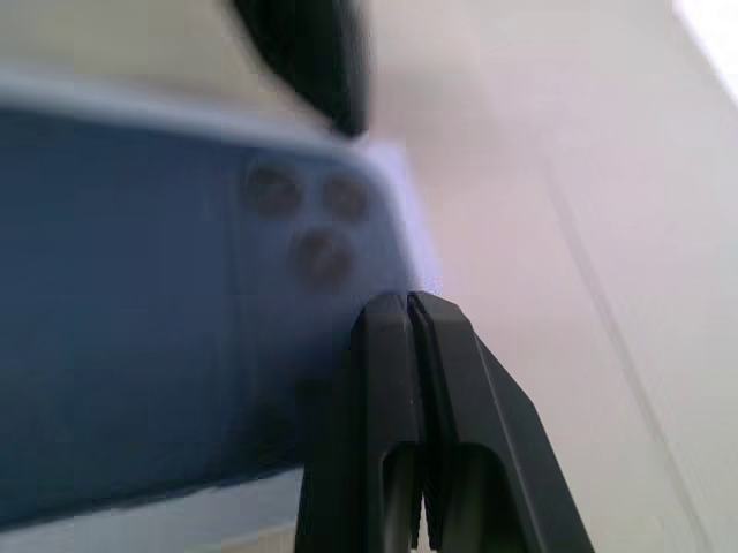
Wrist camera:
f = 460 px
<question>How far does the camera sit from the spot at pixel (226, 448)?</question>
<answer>7.5cm</answer>
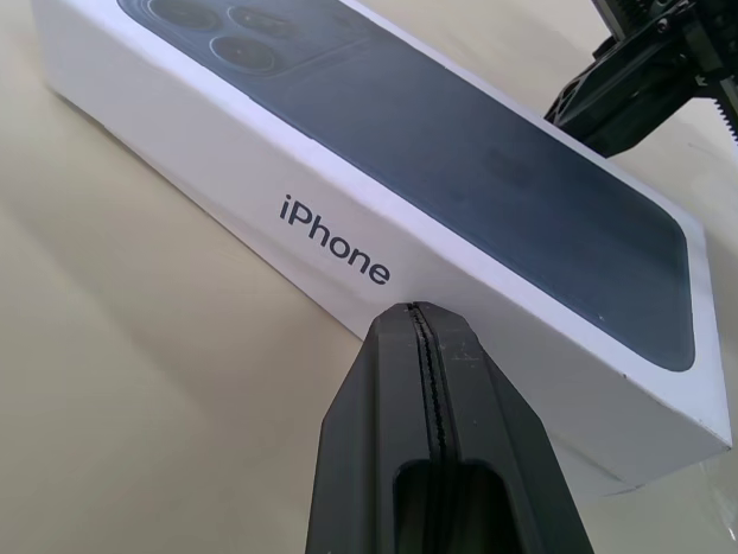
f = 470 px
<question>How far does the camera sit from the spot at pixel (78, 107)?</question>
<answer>12.5cm</answer>
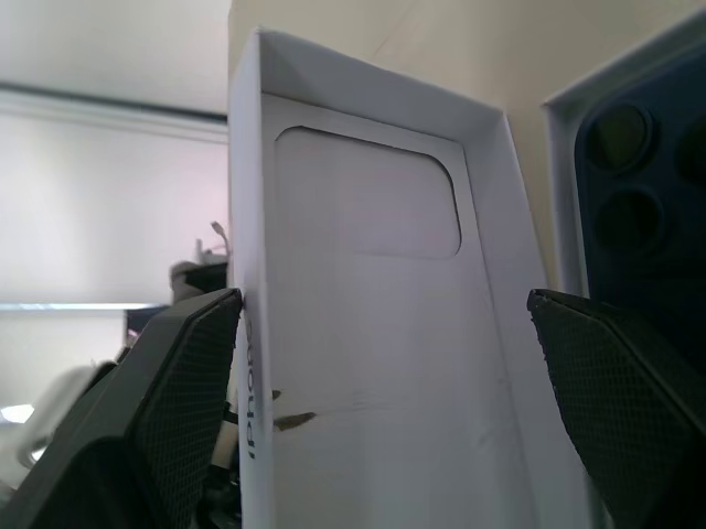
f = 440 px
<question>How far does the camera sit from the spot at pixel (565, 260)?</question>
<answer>10.5cm</answer>
